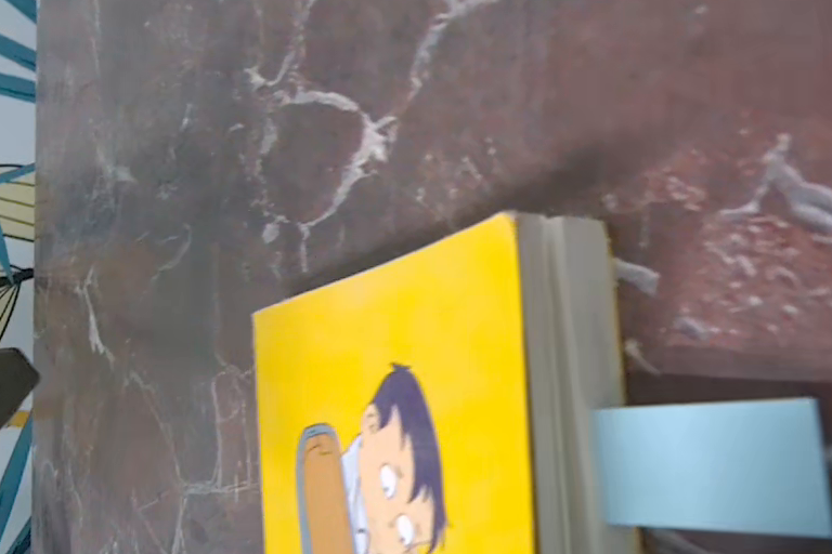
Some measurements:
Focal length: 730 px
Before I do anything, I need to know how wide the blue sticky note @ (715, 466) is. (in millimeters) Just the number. 20
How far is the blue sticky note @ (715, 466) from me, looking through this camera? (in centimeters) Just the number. 11.9
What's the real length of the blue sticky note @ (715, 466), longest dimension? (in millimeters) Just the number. 40
